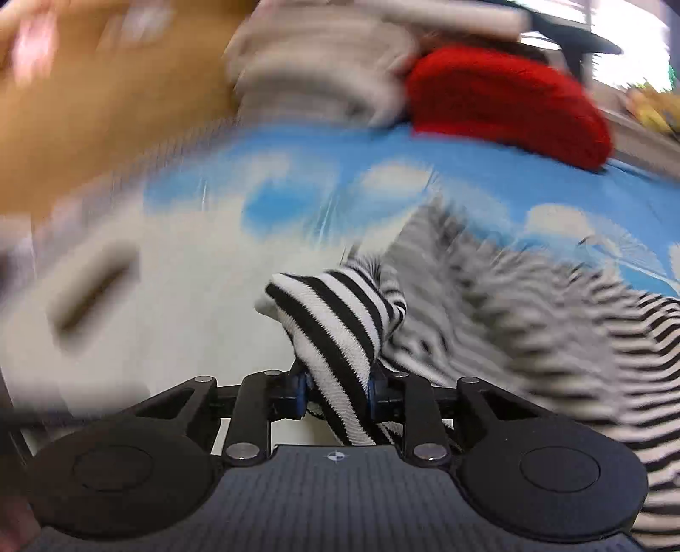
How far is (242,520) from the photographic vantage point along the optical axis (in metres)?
0.039

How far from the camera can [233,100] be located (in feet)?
3.146

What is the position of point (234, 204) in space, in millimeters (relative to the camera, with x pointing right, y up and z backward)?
(-176, 136, -510)

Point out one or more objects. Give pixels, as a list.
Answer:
- ribbed black-and-white striped garment (335, 322)

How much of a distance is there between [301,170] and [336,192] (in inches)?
5.14

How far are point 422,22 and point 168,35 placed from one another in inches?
29.31

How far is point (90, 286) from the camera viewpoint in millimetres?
371

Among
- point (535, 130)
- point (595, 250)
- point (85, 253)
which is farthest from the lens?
point (535, 130)

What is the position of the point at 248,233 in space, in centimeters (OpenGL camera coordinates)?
(-12.8, 7.3, -43.8)

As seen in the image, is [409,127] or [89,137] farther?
[409,127]

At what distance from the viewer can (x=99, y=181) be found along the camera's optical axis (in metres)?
0.638

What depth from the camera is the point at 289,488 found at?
1.86 inches

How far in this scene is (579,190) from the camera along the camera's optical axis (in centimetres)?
51.9

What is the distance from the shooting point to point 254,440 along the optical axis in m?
0.061

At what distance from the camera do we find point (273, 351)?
0.924 ft

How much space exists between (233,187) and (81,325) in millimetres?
376

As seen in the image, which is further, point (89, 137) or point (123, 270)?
point (89, 137)

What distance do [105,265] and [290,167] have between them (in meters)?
0.405
